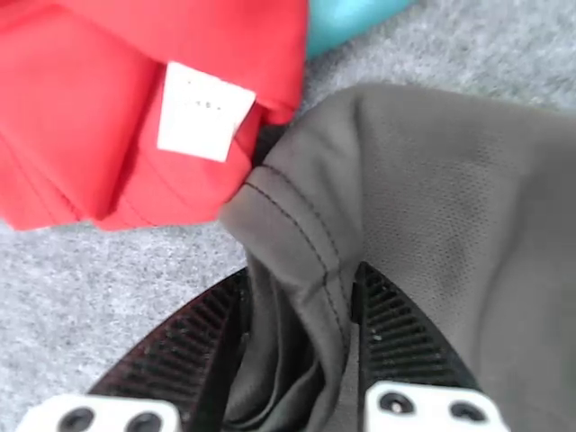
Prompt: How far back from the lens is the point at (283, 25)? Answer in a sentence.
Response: That's 3.1 inches.

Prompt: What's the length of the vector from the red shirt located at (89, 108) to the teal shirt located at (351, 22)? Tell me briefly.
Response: Best guess: 2.6 inches.

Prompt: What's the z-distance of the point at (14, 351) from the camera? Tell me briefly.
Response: Estimated at 6.2 inches.

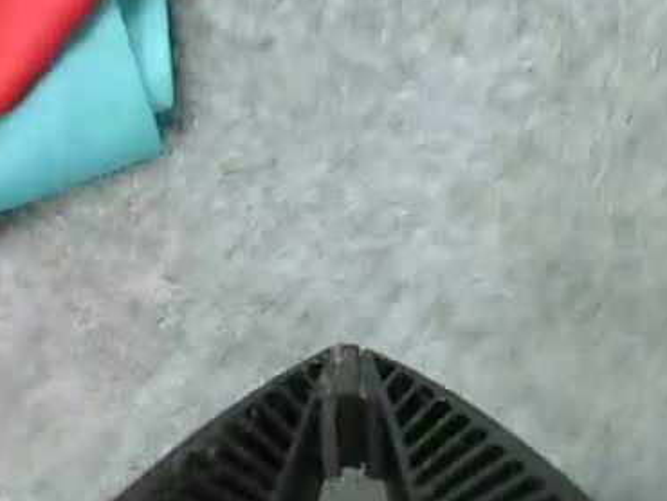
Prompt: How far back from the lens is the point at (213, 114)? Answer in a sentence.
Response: That's 7.5 inches.

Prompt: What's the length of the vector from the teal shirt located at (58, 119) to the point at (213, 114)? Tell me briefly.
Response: Best guess: 1.3 inches.

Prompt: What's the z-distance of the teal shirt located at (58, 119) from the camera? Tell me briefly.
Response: Estimated at 6.8 inches.

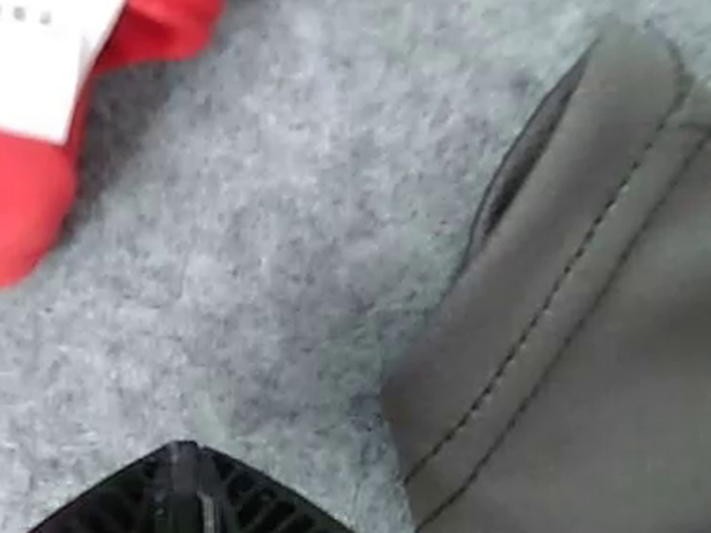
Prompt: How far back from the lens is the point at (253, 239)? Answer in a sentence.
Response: That's 4.9 inches.

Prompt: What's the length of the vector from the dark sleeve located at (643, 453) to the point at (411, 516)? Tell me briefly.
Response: Best guess: 1.5 inches.

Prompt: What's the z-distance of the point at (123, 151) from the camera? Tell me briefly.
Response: Estimated at 4.6 inches.

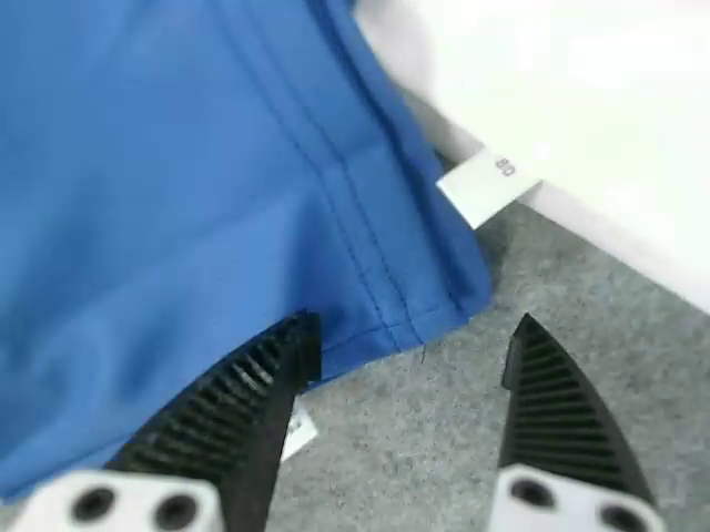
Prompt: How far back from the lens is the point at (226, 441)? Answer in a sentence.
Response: That's 3.5 inches.

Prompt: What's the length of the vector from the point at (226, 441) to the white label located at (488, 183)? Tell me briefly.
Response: Best guess: 3.3 inches.

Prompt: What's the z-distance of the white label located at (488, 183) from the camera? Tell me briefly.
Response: Estimated at 4.9 inches.

